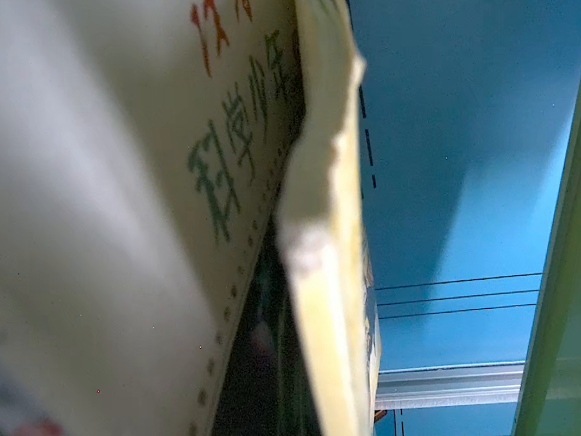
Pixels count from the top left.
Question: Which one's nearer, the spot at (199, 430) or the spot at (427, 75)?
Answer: In the depth comparison of the spot at (199, 430) and the spot at (427, 75), the closer one is the spot at (199, 430).

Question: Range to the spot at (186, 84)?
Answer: The distance from the camera to the spot at (186, 84) comes out to 0.088 metres.

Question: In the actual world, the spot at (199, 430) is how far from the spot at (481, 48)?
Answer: As the crow flies, the spot at (199, 430) to the spot at (481, 48) is 0.252 metres.

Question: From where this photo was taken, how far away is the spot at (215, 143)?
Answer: From the viewpoint of this photo, the spot at (215, 143) is 0.097 metres away.

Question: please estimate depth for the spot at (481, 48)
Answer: From where the picture was taken, the spot at (481, 48) is about 0.250 metres away.

